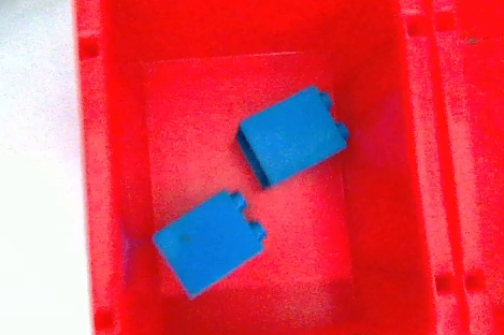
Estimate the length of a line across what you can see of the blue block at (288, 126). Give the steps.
Physical size ≈ 3.1 cm
Endpoints: (276, 103), (308, 166)
Apparent size = √((308 − 276)² + (166 − 103)²) = 71 px
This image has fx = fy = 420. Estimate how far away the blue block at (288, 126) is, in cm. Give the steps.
Depth = focal length × physical size / apparent size = 420 × 3.1 / 71 = 18.3 cm
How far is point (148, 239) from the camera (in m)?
0.192
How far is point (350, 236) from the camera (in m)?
0.210
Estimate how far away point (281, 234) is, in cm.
21.2
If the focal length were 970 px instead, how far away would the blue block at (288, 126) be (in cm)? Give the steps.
Depth = focal length × physical size / apparent size = 970 × 3.1 / 71 = 42.4 cm
